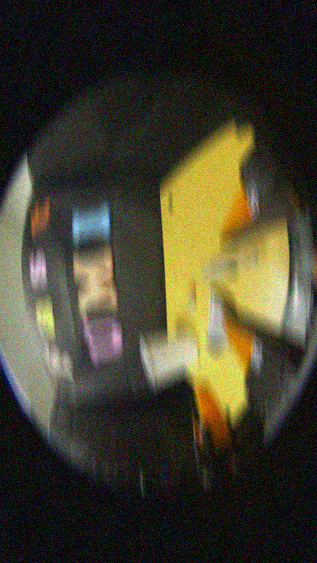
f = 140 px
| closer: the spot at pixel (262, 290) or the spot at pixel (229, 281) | The spot at pixel (262, 290). |
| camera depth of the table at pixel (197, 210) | 53.6 cm. |
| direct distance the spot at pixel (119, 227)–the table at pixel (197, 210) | 58.2 cm. |
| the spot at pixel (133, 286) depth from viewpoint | 91.4 cm. |
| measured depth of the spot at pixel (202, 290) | 56.6 cm. |
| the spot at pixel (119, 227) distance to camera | 84.3 cm. |
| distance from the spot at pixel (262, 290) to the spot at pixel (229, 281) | 14.4 cm. |
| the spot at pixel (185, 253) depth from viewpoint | 67.2 cm. |
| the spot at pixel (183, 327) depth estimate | 73.5 cm. |
